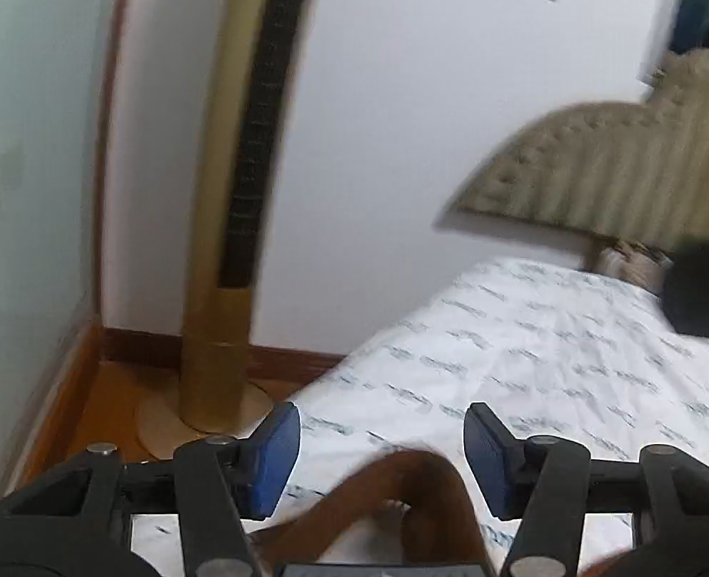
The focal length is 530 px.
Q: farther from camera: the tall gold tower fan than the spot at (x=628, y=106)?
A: no
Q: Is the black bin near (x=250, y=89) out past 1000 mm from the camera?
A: I'd need a view that shows the black bin, and this one doesn't.
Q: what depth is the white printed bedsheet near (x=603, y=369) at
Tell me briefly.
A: The distance from the camera to the white printed bedsheet near (x=603, y=369) is 470 mm.
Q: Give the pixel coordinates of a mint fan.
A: This image doesn't seem to have a mint fan in it.
